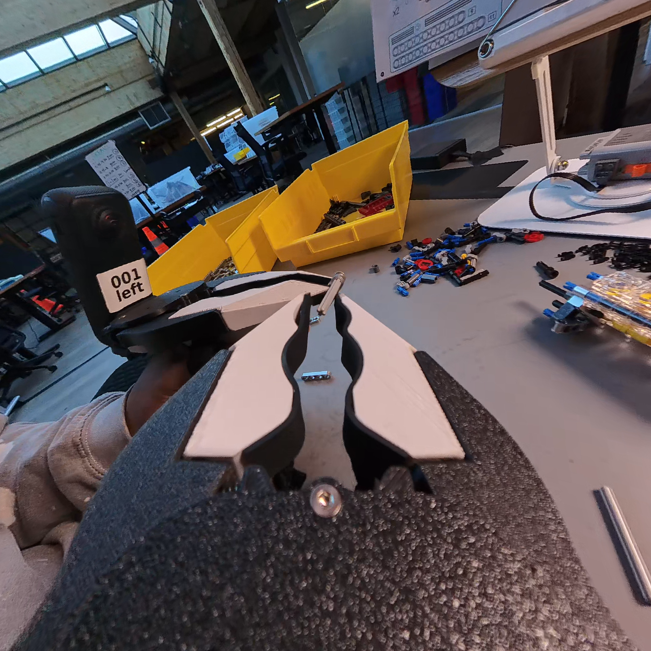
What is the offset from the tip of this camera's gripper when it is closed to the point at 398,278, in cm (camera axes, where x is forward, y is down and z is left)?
(17.9, -4.3, -8.8)

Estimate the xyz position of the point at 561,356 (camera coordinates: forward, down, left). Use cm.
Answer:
(18.4, 2.1, -15.9)

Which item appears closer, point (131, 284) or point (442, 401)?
point (442, 401)

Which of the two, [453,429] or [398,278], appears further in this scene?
[398,278]

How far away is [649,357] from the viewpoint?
0.533 feet

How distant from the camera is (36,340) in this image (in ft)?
13.102

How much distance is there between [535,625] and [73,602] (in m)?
0.069

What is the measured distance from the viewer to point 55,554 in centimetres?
20.2

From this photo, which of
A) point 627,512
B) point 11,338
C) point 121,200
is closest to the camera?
point 627,512

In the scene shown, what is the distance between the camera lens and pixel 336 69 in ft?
15.484

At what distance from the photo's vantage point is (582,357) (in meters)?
0.178

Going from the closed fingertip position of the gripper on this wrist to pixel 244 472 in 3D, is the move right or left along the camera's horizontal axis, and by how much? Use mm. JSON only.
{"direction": "left", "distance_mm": 18}

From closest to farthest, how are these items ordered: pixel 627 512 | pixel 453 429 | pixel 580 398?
pixel 453 429 → pixel 627 512 → pixel 580 398

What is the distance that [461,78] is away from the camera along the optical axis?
0.274 metres

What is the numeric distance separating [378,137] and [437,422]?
2.029 feet

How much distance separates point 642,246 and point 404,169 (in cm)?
32.7

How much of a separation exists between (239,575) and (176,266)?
61.2cm

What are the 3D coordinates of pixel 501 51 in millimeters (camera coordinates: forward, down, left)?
(228, -229, -147)

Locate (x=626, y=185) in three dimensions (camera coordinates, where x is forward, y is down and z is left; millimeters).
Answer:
(264, -135, -291)

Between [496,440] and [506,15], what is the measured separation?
1.078ft

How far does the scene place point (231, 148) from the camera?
449.6 centimetres

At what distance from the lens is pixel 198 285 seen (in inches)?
8.38

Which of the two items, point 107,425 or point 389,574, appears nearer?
point 389,574

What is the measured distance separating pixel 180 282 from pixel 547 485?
2.000 ft

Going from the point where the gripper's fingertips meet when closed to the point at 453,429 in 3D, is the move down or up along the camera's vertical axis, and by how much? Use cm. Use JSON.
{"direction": "down", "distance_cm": 4.1}

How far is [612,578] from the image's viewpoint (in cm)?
11.1

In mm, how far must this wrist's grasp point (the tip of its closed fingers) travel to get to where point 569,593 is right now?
129
